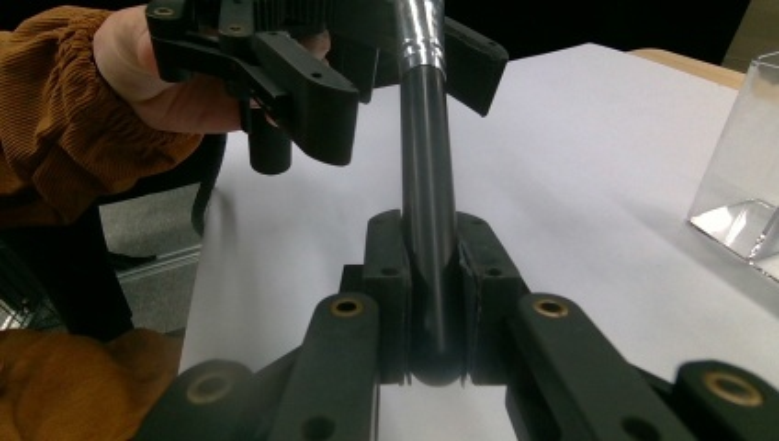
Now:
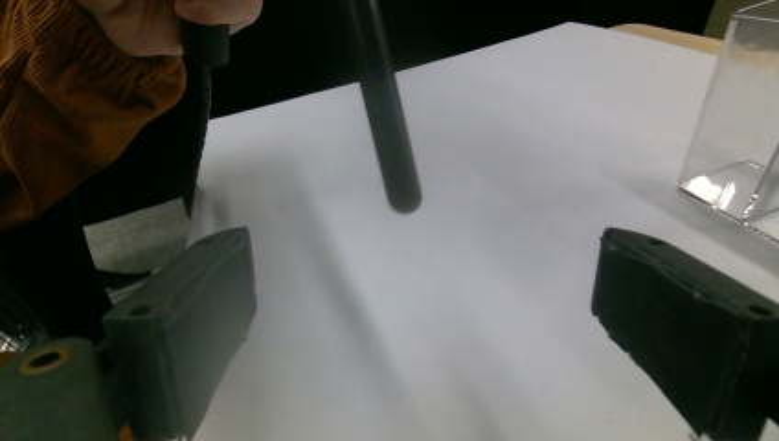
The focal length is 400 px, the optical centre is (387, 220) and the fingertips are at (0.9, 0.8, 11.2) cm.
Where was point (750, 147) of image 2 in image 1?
[762, 187]
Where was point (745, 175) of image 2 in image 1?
[754, 214]
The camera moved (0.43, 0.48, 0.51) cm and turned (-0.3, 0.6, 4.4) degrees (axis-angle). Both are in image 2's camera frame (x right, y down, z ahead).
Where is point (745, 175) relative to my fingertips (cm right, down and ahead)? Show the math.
Same point in image 1: (754, 214)
Lens distortion: small
Corrected for the turn = (754, 214) rotated by (0.3, -0.6, -4.4) degrees = (745, 184)
Shift in y = 184 − 175 = 9 px, too small to triangulate
Estimated depth ≈ 20.1 cm
Right of the camera ≈ 18.2 cm
Down from the camera ≈ -2.3 cm
From the fingertips = (right, down, depth) − fingertips = (18.2, -2.3, 20.1) − (0.9, 0.8, 11.2) = (17.3, -3.1, 8.9) cm
Between the fingers? no
